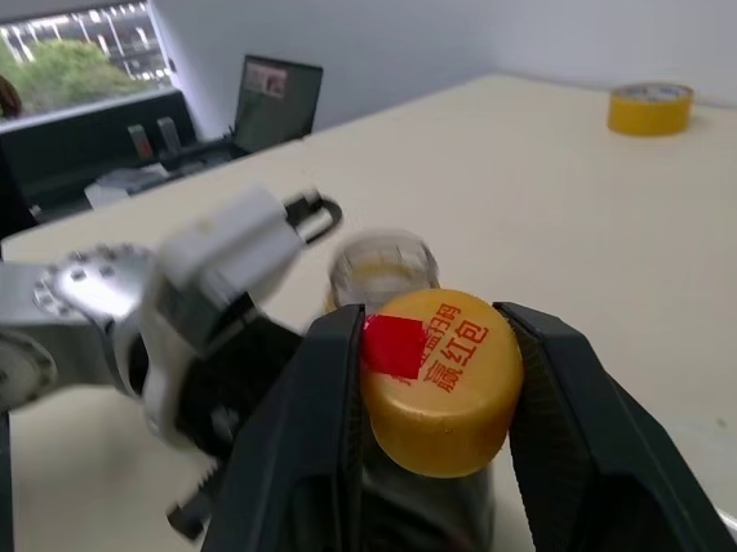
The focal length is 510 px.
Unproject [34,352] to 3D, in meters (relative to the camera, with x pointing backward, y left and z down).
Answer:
(-0.213, 0.139, 0.032)

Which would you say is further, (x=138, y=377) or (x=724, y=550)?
(x=138, y=377)

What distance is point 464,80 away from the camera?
0.88m

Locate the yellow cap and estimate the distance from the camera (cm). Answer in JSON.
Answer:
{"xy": [440, 373], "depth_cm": 8.1}

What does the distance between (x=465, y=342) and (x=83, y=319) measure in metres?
0.18

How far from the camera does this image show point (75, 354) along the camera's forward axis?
0.712 feet

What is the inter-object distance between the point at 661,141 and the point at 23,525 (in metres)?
0.63

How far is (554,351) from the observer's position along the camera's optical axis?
0.254 ft

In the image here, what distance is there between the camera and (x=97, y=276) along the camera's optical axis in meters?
0.23

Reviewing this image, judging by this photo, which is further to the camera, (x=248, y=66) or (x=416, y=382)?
(x=248, y=66)

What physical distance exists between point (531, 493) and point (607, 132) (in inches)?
23.34

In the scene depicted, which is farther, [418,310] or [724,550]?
[418,310]

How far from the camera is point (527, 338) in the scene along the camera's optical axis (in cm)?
8.3

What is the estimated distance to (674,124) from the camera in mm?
546

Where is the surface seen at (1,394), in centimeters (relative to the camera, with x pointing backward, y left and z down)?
(-21.5, 15.4, 5.0)

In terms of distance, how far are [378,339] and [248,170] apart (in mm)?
596

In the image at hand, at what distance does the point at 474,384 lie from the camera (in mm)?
79

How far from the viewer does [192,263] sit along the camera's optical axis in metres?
0.14
